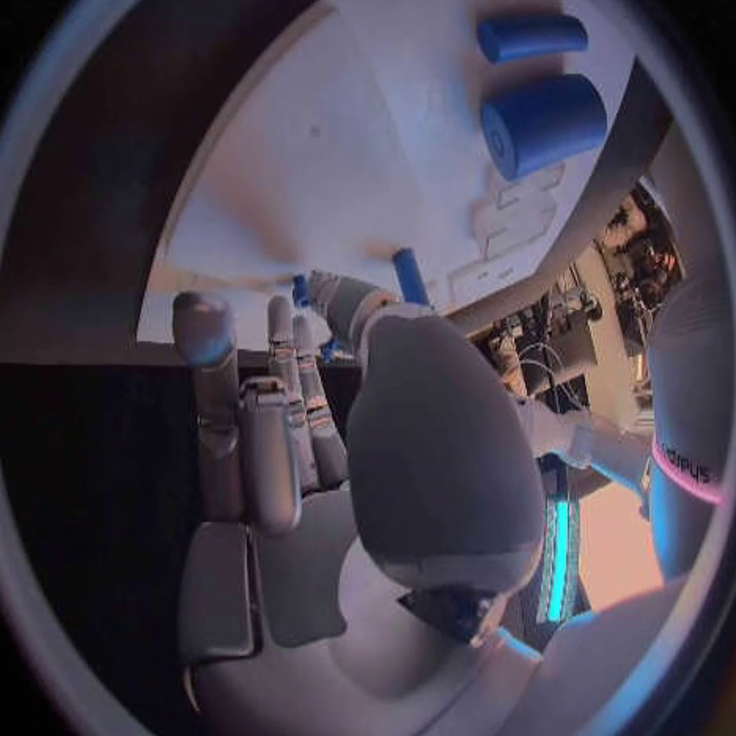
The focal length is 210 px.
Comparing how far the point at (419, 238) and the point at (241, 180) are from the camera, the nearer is the point at (241, 180).
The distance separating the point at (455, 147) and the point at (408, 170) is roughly 1 in.
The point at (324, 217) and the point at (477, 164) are 4 in apart.
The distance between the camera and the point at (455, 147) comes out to 3 in.
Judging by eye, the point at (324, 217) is 4 in from the camera.
